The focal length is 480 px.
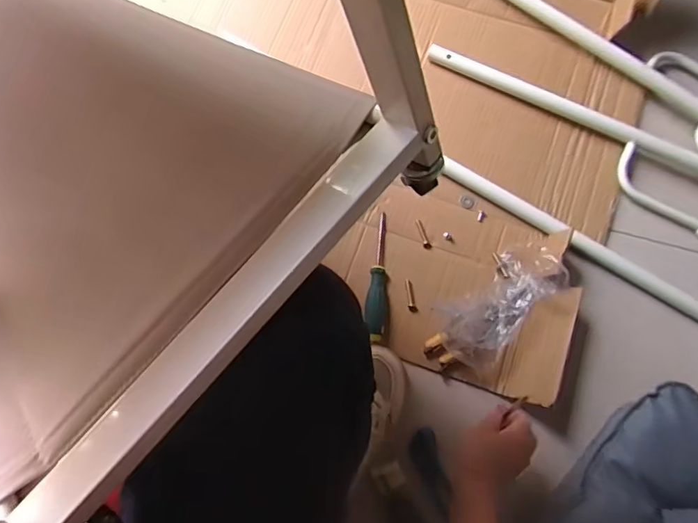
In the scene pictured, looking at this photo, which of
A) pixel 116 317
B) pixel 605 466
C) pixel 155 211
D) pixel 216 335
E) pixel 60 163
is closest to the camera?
pixel 216 335

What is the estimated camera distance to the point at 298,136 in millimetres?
331

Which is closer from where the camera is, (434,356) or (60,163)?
(60,163)

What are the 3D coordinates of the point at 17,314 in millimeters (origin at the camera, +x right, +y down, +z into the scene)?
(-235, 38, 340)

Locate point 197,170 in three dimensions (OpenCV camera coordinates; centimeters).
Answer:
(-11.1, -6.6, 35.1)

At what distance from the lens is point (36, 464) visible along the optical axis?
10.55 inches

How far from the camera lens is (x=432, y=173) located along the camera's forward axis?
0.33m

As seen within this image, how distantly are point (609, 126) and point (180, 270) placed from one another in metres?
0.75

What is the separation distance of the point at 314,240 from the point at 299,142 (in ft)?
0.29

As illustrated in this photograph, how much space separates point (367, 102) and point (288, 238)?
0.11 metres

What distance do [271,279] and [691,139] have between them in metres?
0.78

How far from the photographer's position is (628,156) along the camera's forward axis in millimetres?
758

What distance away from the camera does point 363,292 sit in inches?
28.74

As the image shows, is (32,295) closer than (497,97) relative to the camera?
Yes

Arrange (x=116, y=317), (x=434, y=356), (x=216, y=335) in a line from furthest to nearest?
(x=434, y=356)
(x=116, y=317)
(x=216, y=335)

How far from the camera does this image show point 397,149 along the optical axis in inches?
11.26

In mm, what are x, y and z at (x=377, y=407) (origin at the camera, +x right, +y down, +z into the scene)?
(39, 202, 661)

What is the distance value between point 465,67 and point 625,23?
263 mm

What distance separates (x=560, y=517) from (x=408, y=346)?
0.31 meters

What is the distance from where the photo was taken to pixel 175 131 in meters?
0.38

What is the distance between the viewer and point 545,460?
0.70 meters

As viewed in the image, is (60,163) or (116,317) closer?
(116,317)

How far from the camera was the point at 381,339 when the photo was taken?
2.334ft
